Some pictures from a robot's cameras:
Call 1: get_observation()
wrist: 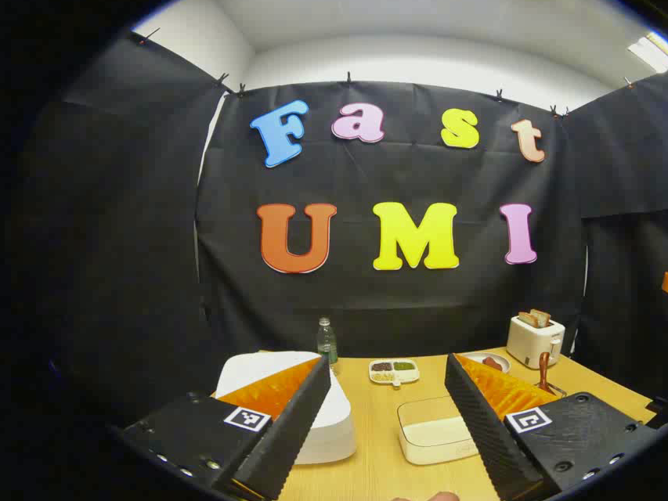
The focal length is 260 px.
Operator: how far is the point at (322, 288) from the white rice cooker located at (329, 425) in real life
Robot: approx. 66.1 centimeters
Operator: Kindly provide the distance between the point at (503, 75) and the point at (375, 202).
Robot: approx. 117.3 centimeters
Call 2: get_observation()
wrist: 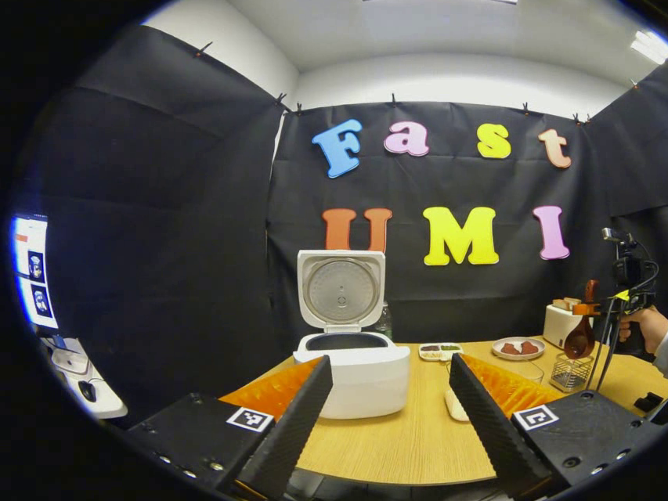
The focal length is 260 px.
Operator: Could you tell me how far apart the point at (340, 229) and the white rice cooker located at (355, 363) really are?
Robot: approx. 79.4 centimeters
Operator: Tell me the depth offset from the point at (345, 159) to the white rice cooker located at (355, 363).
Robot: approx. -77.0 centimeters
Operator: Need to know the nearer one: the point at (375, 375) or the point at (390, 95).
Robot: the point at (375, 375)
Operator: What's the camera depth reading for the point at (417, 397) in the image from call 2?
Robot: approx. 45.4 centimeters
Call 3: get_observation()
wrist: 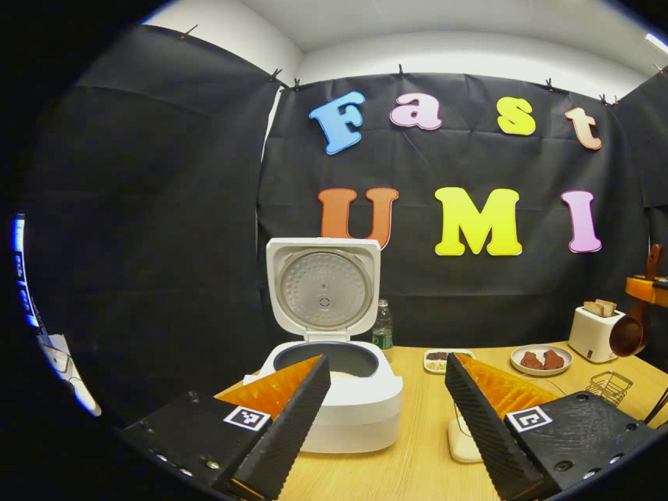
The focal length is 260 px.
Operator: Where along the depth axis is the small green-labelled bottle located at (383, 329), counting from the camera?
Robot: approx. 65.1 centimeters
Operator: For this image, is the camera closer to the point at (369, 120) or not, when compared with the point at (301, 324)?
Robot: no
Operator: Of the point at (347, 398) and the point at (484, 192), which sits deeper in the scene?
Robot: the point at (484, 192)
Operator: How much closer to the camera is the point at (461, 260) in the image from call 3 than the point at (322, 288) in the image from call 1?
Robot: 13.1 centimeters
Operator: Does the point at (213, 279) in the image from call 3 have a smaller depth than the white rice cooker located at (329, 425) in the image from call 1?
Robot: no
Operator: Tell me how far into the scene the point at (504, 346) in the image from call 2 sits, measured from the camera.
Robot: approx. 61.6 centimeters
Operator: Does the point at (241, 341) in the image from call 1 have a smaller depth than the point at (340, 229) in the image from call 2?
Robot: yes
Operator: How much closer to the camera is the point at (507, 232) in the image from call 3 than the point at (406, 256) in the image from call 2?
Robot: 29.3 centimeters
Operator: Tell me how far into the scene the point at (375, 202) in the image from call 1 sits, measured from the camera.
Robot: approx. 89.8 centimeters
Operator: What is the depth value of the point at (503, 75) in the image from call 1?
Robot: approx. 82.2 centimeters
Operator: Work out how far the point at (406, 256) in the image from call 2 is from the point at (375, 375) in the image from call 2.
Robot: approx. 72.0 centimeters
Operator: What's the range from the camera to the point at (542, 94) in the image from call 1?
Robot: approx. 75.7 centimeters
